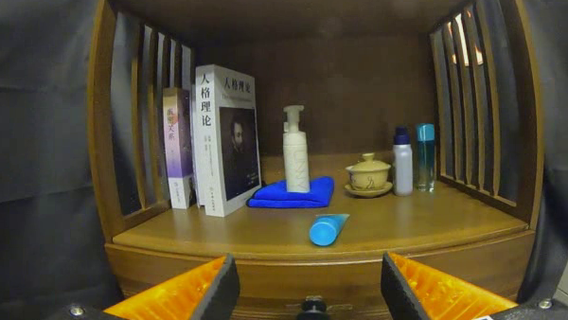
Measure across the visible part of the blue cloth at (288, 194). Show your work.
Real span ≈ 14.0 cm
Edges: (251, 198), (332, 191)
Span in the image = √((332 − 251)² + (198 − 191)²) = 81 px
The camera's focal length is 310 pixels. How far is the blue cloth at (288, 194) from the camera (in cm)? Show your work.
Depth = focal length × real span / span in the image = 310 × 14.0 / 81 = 53.6 cm
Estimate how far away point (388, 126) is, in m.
0.648
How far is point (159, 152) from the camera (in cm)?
47.7
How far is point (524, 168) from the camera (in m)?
0.312
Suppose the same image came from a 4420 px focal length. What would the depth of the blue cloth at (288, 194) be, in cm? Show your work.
Depth = focal length × real span / span in the image = 4420 × 14.0 / 81 = 764.0 cm
